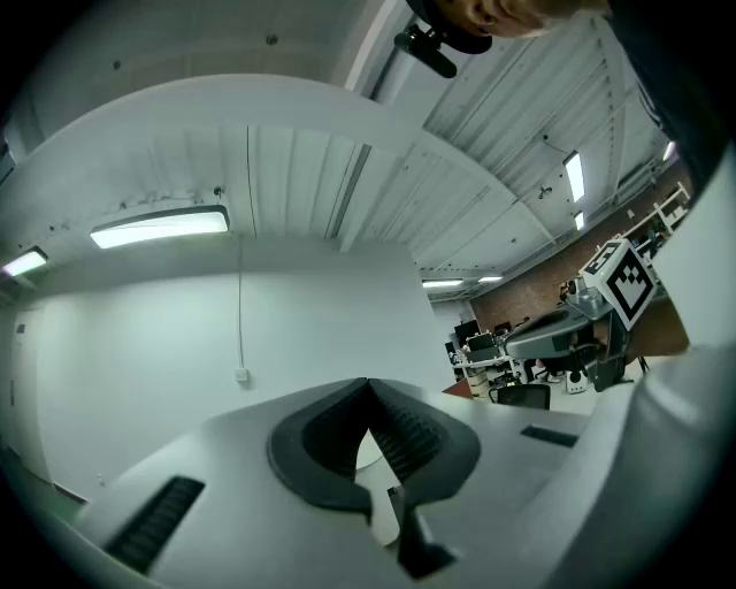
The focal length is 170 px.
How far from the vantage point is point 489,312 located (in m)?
5.38

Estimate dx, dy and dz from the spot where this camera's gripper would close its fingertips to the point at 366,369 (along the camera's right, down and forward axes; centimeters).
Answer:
(-2.4, 60.9, 134.5)

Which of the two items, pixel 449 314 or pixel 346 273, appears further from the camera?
pixel 449 314

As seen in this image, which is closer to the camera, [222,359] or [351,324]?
[222,359]

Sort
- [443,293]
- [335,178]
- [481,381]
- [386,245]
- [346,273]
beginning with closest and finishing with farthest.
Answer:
[335,178] → [346,273] → [386,245] → [481,381] → [443,293]

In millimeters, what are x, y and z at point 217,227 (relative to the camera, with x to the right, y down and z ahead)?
(-972, -437, 877)

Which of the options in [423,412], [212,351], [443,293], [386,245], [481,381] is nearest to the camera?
[423,412]

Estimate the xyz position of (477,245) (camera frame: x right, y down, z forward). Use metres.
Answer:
(2.059, -0.922, 2.888)

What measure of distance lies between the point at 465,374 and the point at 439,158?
14.143ft

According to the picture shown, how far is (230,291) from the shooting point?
1.24 m

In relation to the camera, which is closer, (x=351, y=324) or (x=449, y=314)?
(x=351, y=324)

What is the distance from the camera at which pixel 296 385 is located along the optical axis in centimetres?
118.0

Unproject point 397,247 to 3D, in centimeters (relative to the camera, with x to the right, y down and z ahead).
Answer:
(39.2, -62.8, 226.8)

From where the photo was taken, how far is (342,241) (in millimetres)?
1923

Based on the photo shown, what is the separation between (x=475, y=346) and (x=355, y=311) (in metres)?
3.28

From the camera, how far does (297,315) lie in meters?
1.40

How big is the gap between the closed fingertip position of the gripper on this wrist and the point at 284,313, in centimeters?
144.5

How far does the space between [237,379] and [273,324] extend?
19.34 inches

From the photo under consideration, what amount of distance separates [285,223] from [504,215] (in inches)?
119.56

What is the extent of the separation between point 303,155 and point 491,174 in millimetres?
1629

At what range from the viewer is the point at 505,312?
4.95 m

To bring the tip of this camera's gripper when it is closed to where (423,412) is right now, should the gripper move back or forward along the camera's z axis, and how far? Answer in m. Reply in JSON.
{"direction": "back", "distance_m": 0.042}

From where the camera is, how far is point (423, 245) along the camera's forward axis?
2548 mm

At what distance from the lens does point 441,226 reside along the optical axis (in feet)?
7.14

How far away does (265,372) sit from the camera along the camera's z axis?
3.700 ft

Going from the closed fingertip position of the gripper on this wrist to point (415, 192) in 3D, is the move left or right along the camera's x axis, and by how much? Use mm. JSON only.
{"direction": "right", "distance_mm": 476}

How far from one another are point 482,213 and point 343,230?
1.95 metres
